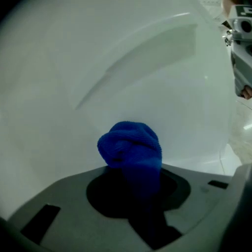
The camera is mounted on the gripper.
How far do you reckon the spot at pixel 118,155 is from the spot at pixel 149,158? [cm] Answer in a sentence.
The segment joining the spot at pixel 118,155 and the spot at pixel 149,158 has a length of 3.5 cm.
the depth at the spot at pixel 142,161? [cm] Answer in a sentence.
In this image, the depth of the spot at pixel 142,161 is roughly 7.1 cm.
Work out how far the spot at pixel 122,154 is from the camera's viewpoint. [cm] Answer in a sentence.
The spot at pixel 122,154 is at a depth of 8.0 cm.
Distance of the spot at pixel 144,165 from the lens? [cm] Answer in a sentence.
In camera coordinates, the spot at pixel 144,165 has a depth of 6.8 cm.
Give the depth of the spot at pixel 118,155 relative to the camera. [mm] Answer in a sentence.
The distance between the lens and the spot at pixel 118,155 is 81 mm.
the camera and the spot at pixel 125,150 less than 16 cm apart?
yes
